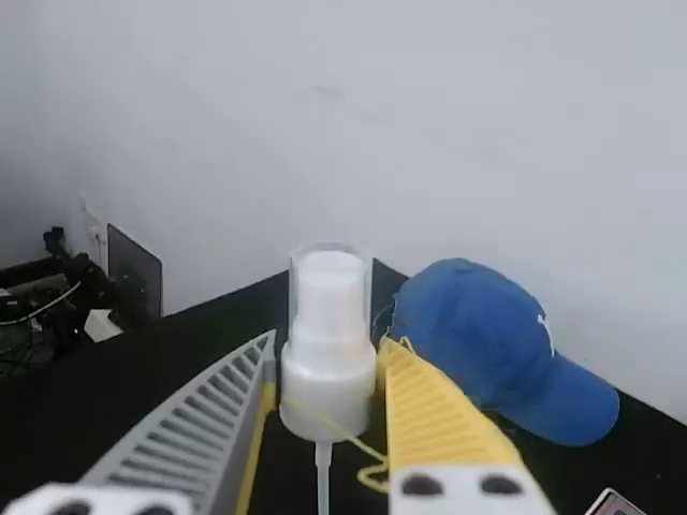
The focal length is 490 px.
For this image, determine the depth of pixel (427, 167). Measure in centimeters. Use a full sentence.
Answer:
The distance from the camera to pixel (427, 167) is 64.9cm.
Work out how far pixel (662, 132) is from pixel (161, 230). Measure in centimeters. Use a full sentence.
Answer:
Measured point to point, pixel (662, 132) and pixel (161, 230) are 103.0cm apart.
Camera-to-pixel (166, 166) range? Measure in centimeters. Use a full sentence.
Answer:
From the lens, pixel (166, 166) is about 108.5cm away.
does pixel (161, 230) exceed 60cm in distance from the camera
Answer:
yes
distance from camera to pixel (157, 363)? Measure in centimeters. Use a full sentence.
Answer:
The z-distance from the camera to pixel (157, 363) is 54.7cm.
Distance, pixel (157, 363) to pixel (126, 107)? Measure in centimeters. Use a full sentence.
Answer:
The vector from pixel (157, 363) to pixel (126, 107) has a length of 78.4cm.
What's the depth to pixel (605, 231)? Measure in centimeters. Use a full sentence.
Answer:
The range from the camera to pixel (605, 231) is 52.7cm.
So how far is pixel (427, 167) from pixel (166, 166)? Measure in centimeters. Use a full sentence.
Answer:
The distance separating pixel (427, 167) and pixel (166, 166) is roughly 66.2cm.
